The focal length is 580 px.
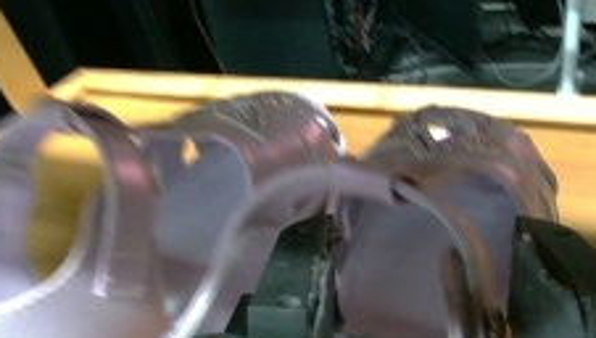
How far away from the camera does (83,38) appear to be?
1.559 meters

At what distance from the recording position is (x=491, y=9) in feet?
6.337

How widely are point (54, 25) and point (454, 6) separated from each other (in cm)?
106.2

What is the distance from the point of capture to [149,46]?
1.521 m

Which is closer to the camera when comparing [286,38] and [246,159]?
[246,159]

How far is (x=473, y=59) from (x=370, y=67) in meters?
0.388

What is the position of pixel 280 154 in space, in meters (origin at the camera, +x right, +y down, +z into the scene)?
(-0.005, -0.005, 0.204)

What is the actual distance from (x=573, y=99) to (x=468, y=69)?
1.579 meters

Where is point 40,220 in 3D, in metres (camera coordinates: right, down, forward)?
(-0.112, 0.024, 0.268)

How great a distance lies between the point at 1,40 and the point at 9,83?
2.2cm

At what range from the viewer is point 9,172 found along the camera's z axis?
0.588 ft

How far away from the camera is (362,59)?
193.4 cm

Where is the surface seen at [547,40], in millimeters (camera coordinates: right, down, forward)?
(855, -440, 1918)

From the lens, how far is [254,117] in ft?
0.702

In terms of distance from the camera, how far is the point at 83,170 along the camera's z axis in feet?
0.973

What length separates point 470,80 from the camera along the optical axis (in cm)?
180.1

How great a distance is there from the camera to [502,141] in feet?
0.563

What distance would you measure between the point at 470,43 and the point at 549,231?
167.2 centimetres

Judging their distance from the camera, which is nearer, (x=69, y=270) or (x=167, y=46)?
(x=69, y=270)

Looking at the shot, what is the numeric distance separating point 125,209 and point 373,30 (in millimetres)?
1883

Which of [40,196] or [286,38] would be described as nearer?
[40,196]

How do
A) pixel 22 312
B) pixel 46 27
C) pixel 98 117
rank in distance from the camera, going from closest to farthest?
pixel 22 312 < pixel 98 117 < pixel 46 27

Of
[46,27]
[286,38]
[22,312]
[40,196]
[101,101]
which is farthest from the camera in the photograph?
[286,38]
